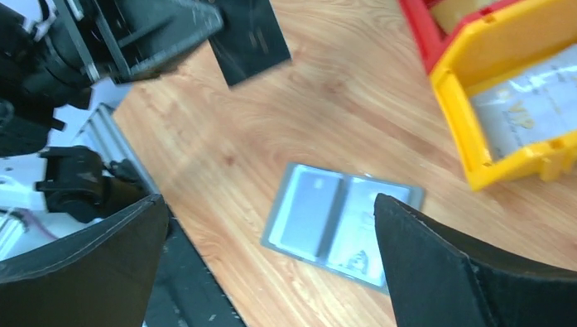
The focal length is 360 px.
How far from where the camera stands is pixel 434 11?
39.9cm

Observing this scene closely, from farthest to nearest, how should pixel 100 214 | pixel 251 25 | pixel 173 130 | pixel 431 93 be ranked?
1. pixel 173 130
2. pixel 100 214
3. pixel 431 93
4. pixel 251 25

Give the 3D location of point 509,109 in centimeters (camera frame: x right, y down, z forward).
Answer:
(19.5, -4.8, 32.3)

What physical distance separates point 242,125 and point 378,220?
37.7 cm

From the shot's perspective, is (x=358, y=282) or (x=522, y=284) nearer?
(x=522, y=284)

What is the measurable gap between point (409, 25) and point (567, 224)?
9.04 inches

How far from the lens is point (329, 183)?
38.5 cm

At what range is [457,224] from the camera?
0.320 m

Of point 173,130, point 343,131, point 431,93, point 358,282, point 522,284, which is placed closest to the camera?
point 522,284

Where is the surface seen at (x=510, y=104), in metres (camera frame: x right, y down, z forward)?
(0.196, -0.052, 0.323)

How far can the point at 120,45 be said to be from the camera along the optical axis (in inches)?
9.76

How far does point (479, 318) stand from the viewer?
0.076 metres

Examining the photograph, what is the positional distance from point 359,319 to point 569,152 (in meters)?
0.214

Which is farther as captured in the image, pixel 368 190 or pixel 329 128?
pixel 329 128

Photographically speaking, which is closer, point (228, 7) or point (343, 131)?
point (228, 7)

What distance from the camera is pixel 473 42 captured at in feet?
0.975

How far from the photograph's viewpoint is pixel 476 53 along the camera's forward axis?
30.9cm

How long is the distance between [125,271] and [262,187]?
33.8 cm

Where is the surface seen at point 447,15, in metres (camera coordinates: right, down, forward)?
(0.170, -0.159, 0.388)

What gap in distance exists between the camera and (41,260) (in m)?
0.078

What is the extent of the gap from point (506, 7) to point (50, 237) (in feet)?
2.466

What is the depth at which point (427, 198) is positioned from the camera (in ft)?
1.116

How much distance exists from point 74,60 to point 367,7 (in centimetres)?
34.8
